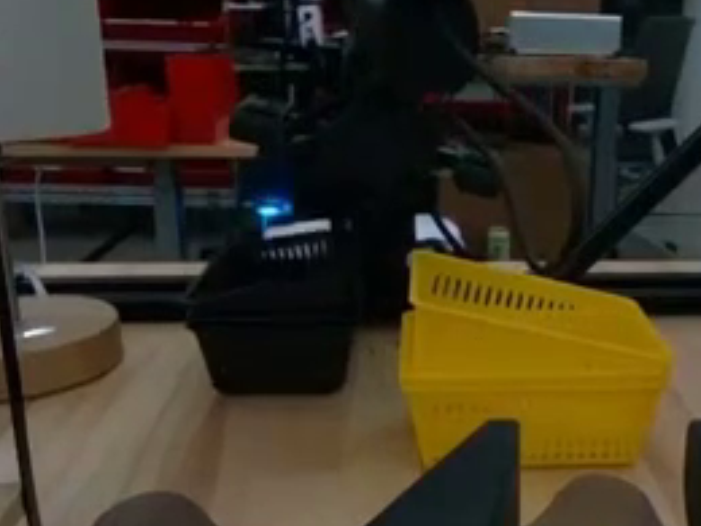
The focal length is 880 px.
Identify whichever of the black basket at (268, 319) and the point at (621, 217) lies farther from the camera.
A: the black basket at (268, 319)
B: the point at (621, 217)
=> B: the point at (621, 217)
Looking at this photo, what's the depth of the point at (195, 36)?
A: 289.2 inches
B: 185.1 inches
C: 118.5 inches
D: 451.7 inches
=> B: 185.1 inches
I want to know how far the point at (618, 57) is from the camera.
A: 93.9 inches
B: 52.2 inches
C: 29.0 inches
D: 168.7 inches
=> A: 93.9 inches
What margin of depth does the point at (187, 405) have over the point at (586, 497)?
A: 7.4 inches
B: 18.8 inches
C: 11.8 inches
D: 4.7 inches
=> C: 11.8 inches
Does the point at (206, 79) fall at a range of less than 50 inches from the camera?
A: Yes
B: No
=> B: No
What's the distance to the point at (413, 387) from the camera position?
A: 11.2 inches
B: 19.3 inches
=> B: 19.3 inches
